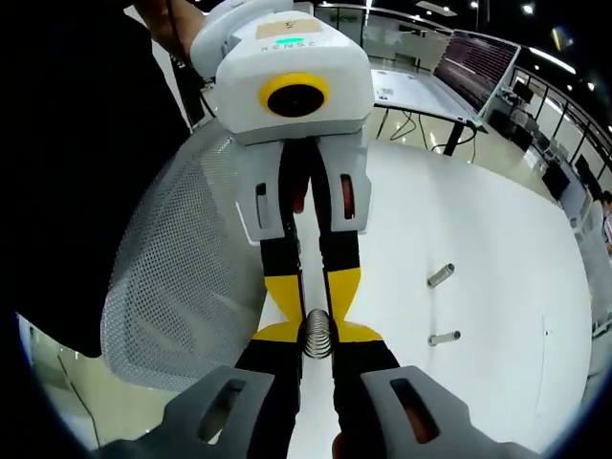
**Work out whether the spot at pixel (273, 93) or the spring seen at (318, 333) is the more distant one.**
The spring seen at (318, 333)

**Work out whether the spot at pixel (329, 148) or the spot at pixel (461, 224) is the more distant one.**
The spot at pixel (461, 224)

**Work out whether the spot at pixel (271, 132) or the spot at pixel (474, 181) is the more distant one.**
The spot at pixel (474, 181)

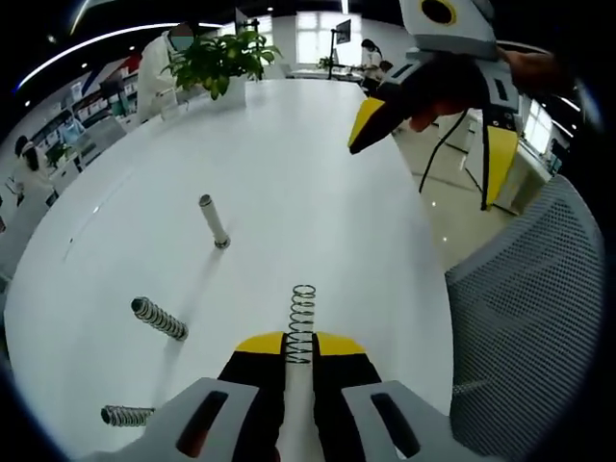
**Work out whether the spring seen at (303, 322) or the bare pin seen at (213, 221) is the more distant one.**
The bare pin

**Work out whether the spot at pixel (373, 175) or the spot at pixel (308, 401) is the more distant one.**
The spot at pixel (373, 175)

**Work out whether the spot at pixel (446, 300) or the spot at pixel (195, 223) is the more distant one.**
The spot at pixel (195, 223)

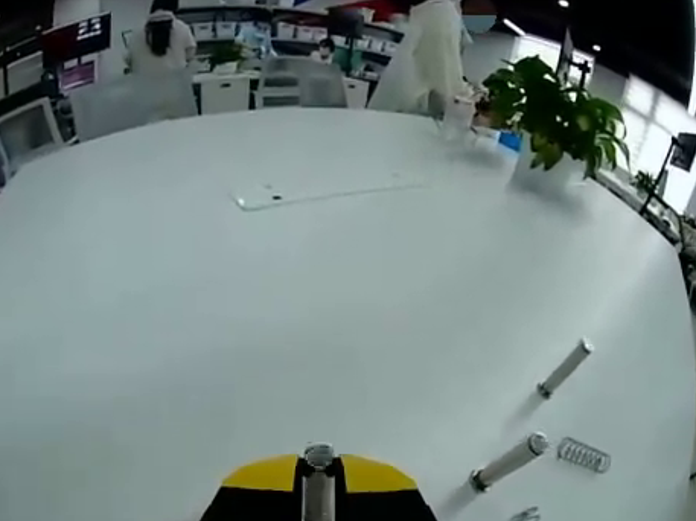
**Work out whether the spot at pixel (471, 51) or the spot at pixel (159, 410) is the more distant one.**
The spot at pixel (471, 51)

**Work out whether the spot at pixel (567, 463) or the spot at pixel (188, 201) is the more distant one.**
The spot at pixel (188, 201)

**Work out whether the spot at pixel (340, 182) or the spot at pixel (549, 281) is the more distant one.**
The spot at pixel (340, 182)

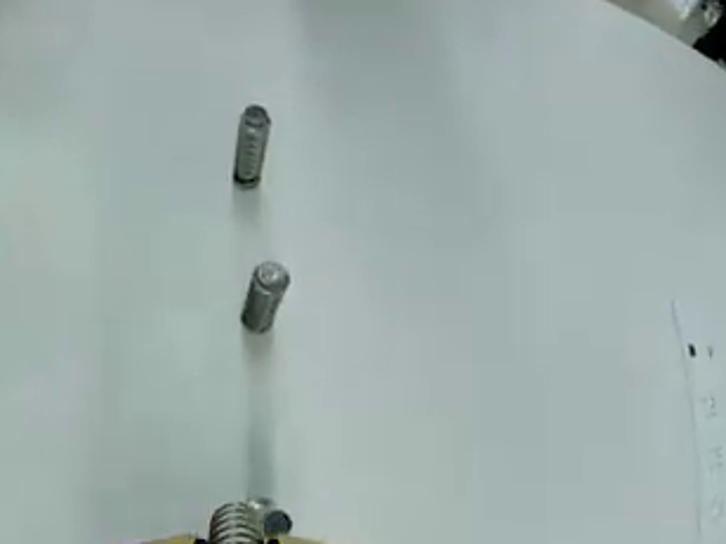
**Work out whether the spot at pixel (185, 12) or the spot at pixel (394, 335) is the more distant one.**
The spot at pixel (185, 12)

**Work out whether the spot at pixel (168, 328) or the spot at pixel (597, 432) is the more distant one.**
The spot at pixel (597, 432)

